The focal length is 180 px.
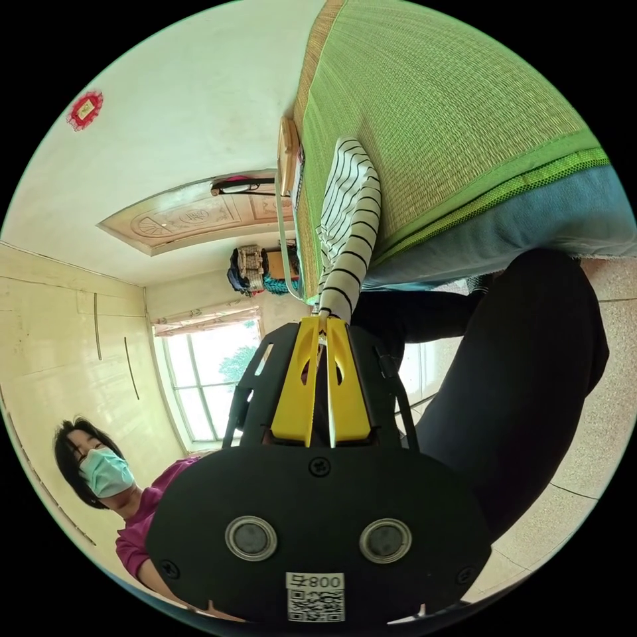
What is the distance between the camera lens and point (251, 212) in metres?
1.770

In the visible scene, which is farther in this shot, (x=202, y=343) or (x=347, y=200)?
(x=202, y=343)

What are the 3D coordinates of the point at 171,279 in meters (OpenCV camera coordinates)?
(-2.843, -0.860, 2.821)

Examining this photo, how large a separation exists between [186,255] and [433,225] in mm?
2971

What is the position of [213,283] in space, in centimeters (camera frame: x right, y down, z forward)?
(-194.6, -76.5, 304.8)

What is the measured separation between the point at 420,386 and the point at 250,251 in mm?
2527

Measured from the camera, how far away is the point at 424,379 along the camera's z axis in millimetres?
1006

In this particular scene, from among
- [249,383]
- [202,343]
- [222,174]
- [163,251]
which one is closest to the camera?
[249,383]

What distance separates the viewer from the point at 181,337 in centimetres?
320.3

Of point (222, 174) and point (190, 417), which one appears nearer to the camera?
point (222, 174)

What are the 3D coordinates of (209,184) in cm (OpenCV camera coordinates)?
(-89.3, -113.7, 108.0)

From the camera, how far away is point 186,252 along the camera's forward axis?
2058 millimetres

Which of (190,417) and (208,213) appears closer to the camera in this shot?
(208,213)

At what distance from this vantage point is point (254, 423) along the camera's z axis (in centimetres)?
6.0

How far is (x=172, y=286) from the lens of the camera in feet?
9.413

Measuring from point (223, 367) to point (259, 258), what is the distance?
2.309 meters

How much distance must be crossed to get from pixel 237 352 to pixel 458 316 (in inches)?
141.48

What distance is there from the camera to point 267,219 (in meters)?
2.031

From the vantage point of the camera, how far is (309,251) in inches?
32.65

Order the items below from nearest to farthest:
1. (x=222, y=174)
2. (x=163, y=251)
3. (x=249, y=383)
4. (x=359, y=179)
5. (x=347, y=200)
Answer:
(x=249, y=383), (x=359, y=179), (x=347, y=200), (x=222, y=174), (x=163, y=251)

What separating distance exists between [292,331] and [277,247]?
2884 millimetres

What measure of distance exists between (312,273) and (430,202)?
699 mm

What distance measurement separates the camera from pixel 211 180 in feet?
3.420
